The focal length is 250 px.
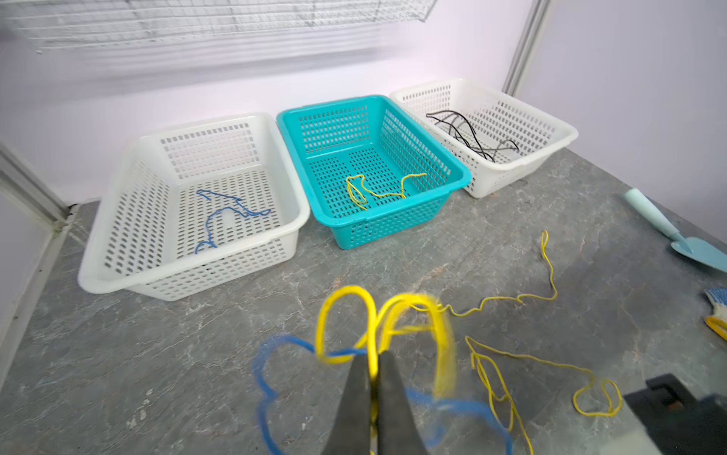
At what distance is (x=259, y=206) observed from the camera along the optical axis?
0.500 metres

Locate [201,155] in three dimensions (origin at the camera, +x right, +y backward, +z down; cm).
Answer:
(-34.9, -53.5, -13.4)

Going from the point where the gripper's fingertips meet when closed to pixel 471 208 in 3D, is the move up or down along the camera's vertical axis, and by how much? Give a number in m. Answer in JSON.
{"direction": "up", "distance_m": 0.080}

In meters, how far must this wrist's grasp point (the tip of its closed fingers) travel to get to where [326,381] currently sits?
0.261

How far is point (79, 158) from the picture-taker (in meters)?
0.491

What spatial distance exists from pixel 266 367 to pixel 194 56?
1.706 ft

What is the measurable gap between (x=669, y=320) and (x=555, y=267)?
5.97 inches

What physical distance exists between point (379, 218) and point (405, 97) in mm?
394

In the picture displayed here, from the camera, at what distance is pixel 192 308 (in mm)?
373

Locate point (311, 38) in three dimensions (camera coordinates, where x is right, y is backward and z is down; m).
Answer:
(-0.119, -0.533, -0.361)

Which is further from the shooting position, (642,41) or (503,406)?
(642,41)

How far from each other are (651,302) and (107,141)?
3.207 ft

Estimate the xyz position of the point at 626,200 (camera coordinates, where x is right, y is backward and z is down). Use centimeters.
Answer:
(53.1, -52.5, -4.5)

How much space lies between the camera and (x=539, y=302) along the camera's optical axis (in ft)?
1.268

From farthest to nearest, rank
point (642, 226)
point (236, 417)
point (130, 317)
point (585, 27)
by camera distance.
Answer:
point (585, 27), point (642, 226), point (130, 317), point (236, 417)

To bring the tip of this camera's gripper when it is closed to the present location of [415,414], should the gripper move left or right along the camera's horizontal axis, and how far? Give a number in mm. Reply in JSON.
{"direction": "right", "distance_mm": 55}

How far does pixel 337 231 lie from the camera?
38.1 cm

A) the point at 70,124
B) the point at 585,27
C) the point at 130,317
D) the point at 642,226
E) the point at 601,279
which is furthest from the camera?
the point at 585,27

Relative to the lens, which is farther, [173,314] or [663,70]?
[663,70]

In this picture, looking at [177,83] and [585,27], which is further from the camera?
[585,27]

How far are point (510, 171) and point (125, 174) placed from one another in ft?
2.204

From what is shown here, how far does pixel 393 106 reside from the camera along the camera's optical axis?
1.884ft

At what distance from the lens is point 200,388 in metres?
0.308

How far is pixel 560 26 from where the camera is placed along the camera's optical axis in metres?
0.672

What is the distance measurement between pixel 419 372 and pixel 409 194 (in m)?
0.319

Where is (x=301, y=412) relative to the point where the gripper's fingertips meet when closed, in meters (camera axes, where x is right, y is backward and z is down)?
(-0.076, -0.200, 0.152)

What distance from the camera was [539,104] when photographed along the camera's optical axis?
775 millimetres
